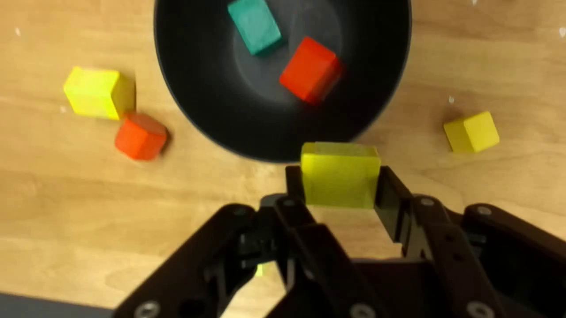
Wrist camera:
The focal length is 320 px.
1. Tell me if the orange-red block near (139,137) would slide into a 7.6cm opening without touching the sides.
yes
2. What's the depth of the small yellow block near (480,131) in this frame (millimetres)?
257mm
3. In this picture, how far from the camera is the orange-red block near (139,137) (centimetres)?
27.2cm
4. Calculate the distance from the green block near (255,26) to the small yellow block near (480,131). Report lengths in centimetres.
19.2cm
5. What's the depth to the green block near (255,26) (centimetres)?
23.5cm
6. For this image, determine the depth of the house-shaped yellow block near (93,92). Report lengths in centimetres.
26.4cm
